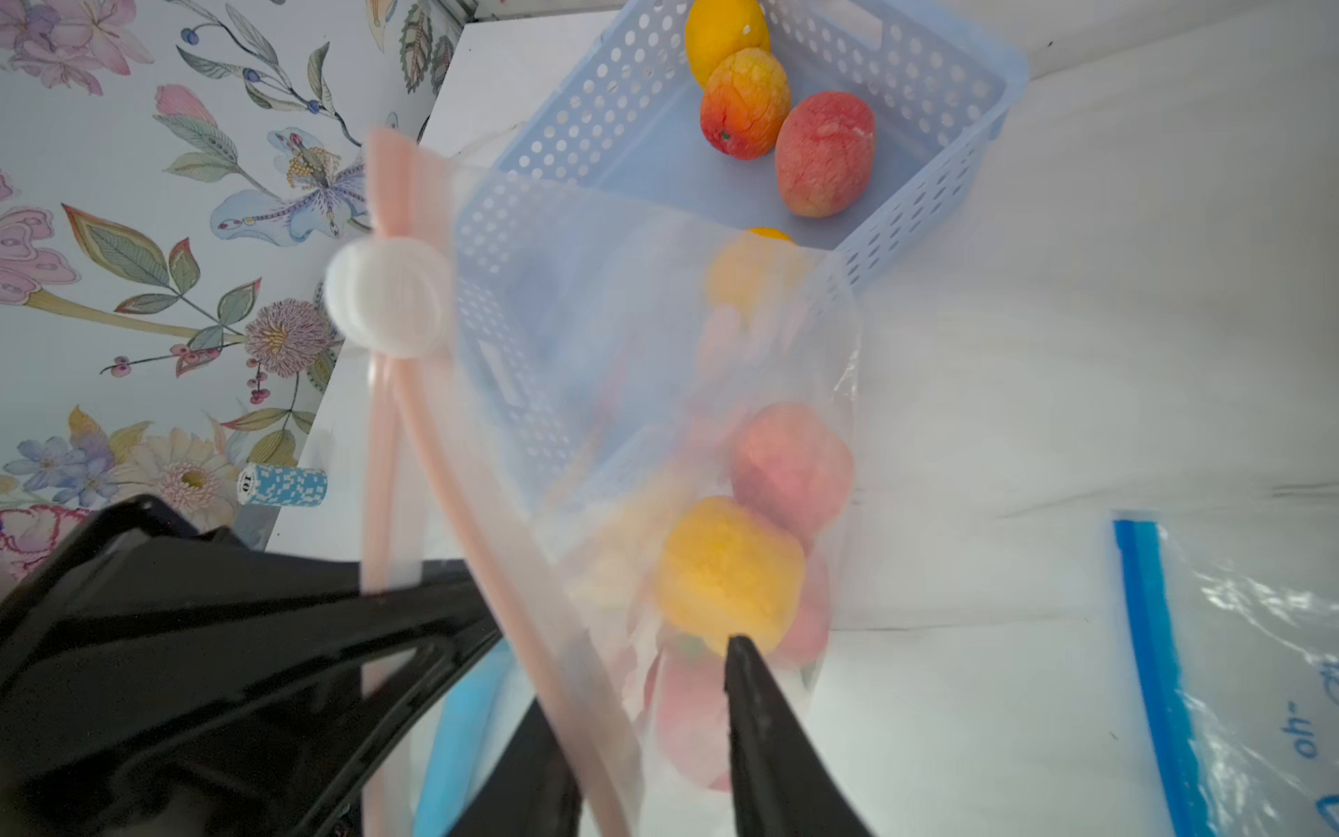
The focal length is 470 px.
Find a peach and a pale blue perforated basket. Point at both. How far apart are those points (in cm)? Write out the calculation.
Peach: at (825, 141), depth ≈ 28.1 cm
Pale blue perforated basket: at (611, 134), depth ≈ 39.6 cm
Gap in the image plane ≈ 15.3 cm
Depth gap = 39.6 - 28.1 = 11.5 cm
Total distance = √(gap in the image plane² + depth gap²) = √(15.3² + 11.5²) = 19.1 cm
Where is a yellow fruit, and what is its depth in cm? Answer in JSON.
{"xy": [727, 30], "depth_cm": 32.5}
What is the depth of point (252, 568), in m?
0.096
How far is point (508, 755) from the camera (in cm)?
6.7
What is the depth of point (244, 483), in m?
0.477
